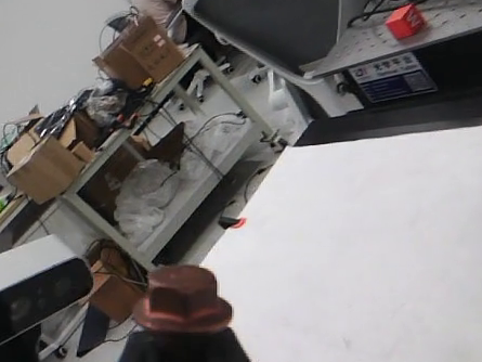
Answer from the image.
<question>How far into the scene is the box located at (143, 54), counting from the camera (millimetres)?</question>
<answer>2447 mm</answer>
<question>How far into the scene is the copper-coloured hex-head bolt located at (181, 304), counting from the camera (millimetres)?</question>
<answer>101 mm</answer>
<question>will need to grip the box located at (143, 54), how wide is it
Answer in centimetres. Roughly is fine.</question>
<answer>31 cm</answer>
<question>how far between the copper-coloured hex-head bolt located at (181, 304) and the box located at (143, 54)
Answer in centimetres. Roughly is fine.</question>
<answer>246 cm</answer>
